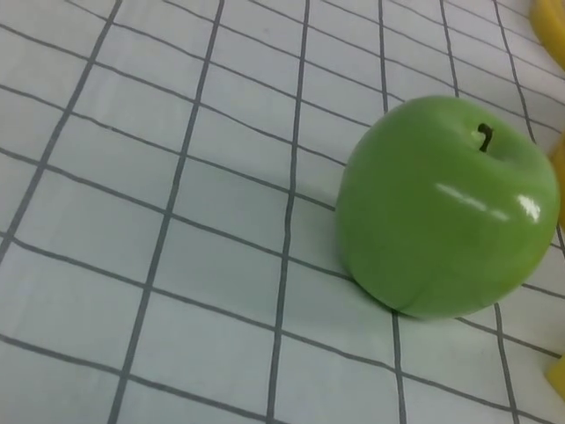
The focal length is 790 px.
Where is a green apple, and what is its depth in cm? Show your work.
Location: (447, 203)
Opposite edges: (382, 301), (503, 121)
Apparent size = √((503 - 382)² + (301 - 121)²) = 217 px
Actual size ≈ 8.0 cm
Distance = focal length · actual size / apparent size = 790 · 8.0 / 217 = 29.1 cm
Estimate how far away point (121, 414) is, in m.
0.238
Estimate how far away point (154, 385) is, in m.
0.249
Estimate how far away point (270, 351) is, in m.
0.276
